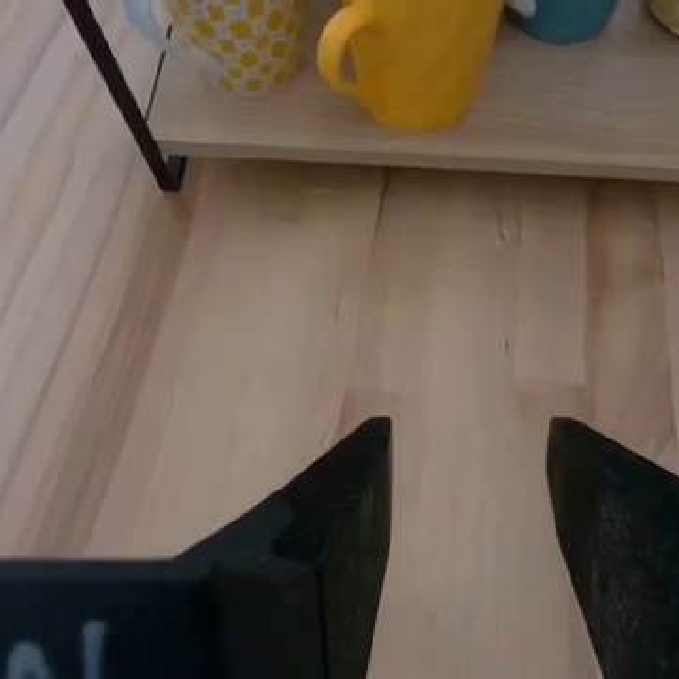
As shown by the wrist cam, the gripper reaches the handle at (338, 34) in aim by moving up.
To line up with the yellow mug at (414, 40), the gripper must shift left.
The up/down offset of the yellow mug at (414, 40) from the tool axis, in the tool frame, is 9.5 cm up.
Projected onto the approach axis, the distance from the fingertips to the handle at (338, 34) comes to 21.7 cm.
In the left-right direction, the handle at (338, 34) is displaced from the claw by 5.1 cm to the left.
